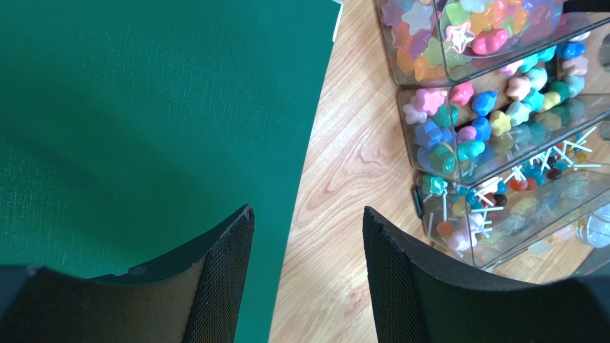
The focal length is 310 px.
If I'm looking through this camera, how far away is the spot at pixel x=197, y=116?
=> about 7.9 inches
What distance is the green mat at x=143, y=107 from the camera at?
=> about 7.3 inches
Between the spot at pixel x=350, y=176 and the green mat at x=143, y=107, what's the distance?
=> about 6.4 inches
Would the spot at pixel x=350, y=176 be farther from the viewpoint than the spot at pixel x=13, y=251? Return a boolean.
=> true
